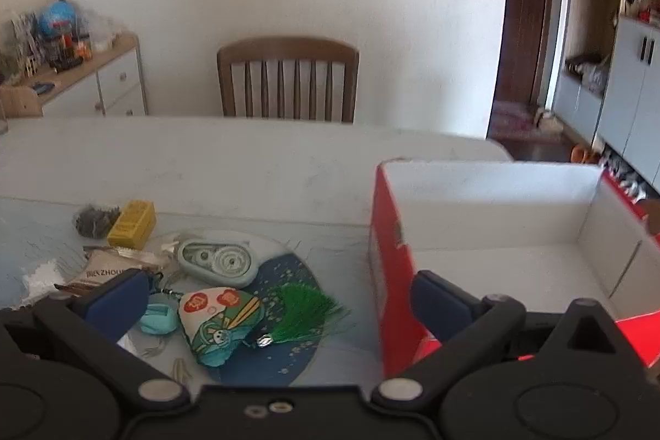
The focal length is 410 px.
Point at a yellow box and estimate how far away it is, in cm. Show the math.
Location: (130, 223)
Edges: (118, 217), (150, 233)
Size in the image = √((150 − 118)² + (233 − 217)²) = 36 px
True size ≈ 4.2 cm
Depth = focal length × true size / size in the image = 410 × 4.2 / 36 = 47.8 cm
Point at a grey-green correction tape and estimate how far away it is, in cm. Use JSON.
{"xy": [216, 258], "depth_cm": 40.6}
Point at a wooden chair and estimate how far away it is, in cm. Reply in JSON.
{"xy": [289, 49], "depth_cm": 126.1}
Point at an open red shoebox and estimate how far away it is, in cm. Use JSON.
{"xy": [510, 243], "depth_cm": 42.2}
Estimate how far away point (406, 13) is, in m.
1.236
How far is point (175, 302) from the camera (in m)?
0.380
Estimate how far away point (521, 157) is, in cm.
221.7
